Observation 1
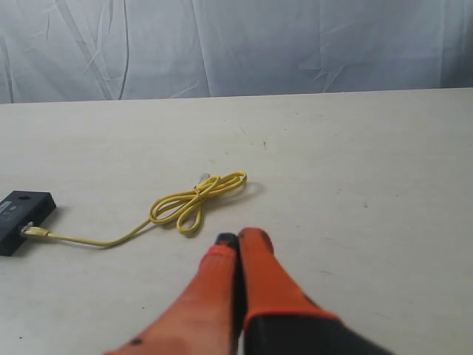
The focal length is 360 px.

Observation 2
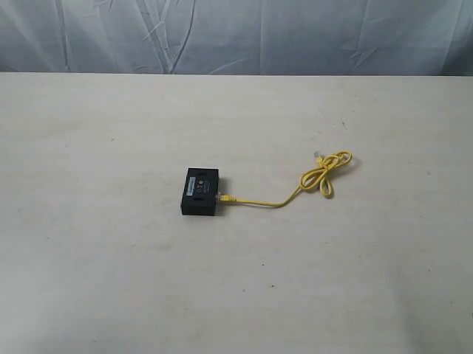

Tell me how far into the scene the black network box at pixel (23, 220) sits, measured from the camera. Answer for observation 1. Estimated at 40.6 cm.
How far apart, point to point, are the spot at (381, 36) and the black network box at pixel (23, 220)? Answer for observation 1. My estimate is 63.3 cm.
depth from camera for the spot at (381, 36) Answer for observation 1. 66.6 cm or so.
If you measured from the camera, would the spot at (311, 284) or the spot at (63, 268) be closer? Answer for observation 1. Closer: the spot at (311, 284)
